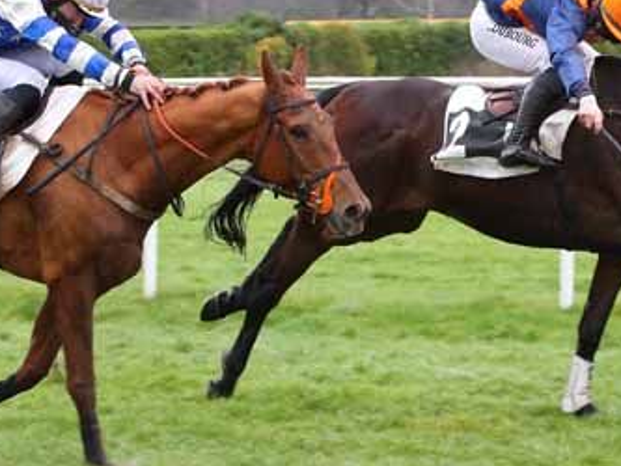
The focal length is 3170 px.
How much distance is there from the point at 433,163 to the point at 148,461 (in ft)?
8.64

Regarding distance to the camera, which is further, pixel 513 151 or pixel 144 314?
pixel 144 314

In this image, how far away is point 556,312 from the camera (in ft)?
55.6

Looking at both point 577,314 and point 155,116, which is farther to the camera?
point 577,314

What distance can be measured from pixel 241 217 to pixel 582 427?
179 cm

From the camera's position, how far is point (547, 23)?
1300 centimetres

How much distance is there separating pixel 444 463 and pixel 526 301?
606cm

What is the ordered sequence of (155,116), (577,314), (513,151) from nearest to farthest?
(155,116) < (513,151) < (577,314)

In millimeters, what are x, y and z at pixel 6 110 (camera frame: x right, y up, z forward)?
(-1060, 426, 11075)

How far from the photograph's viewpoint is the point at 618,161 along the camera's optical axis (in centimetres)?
1284

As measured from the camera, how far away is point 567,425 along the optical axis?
500 inches

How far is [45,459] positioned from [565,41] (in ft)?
9.17

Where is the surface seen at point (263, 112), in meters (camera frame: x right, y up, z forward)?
(-0.16, 0.41, 10.69)

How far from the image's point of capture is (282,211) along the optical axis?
25.0 metres

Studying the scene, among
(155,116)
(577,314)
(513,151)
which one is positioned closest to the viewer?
(155,116)

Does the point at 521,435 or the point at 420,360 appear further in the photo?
the point at 420,360

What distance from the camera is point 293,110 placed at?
34.5ft

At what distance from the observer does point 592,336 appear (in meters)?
13.4

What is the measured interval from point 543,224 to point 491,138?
0.42 meters

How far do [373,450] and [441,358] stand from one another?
11.1 feet

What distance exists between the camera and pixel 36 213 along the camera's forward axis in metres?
11.1

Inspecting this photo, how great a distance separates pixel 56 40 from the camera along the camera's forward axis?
10.9 m

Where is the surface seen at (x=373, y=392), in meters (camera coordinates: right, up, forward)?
(0.27, -0.69, 13.72)
